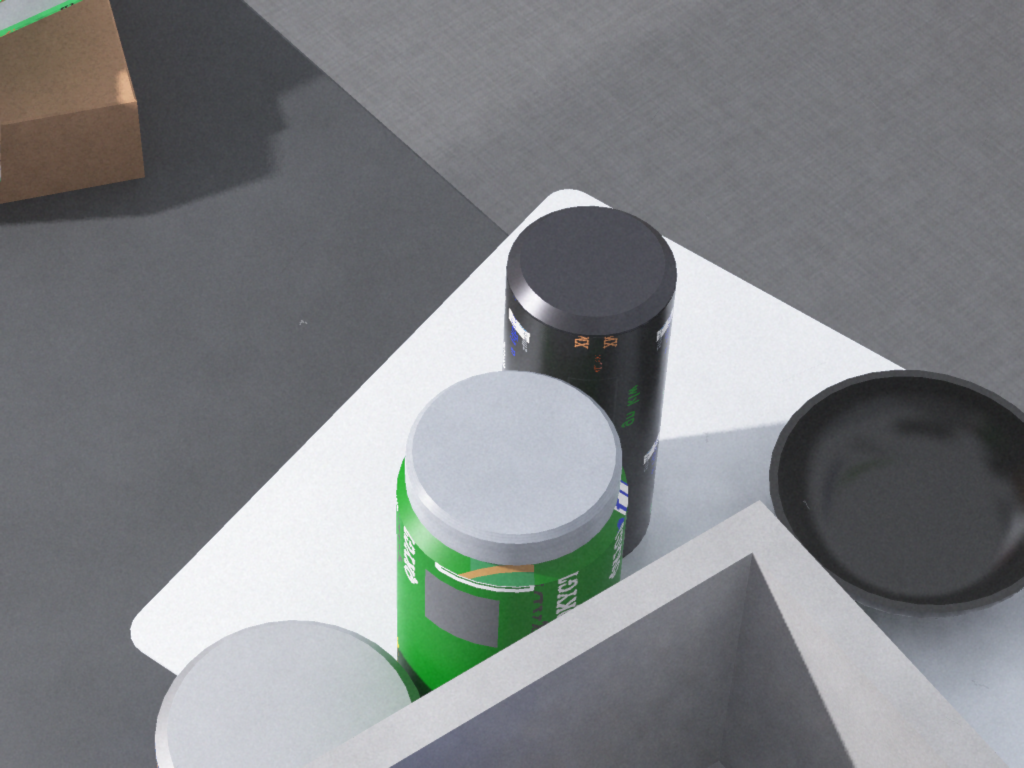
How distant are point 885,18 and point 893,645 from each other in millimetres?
1633

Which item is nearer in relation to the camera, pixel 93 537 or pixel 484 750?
pixel 484 750

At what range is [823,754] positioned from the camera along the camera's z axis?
0.864 m

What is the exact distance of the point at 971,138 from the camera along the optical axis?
2.316m

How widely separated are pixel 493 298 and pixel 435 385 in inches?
1.81

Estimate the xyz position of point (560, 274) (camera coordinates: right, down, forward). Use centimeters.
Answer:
(1.5, -3.4, 88.7)

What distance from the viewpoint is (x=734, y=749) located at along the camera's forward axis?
918 millimetres

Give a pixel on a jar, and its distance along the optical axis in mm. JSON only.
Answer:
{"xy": [502, 518], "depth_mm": 846}

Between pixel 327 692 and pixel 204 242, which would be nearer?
pixel 327 692

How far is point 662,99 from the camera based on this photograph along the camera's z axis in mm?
2333

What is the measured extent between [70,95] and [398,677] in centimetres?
27.6

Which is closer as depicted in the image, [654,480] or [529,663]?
[529,663]

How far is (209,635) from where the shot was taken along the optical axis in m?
0.961

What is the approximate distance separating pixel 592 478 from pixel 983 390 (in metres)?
0.203

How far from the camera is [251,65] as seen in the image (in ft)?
3.699

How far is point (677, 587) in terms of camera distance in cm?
83.3

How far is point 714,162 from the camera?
7.518ft

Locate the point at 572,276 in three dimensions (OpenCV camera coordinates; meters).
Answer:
(0.019, -0.033, 0.887)
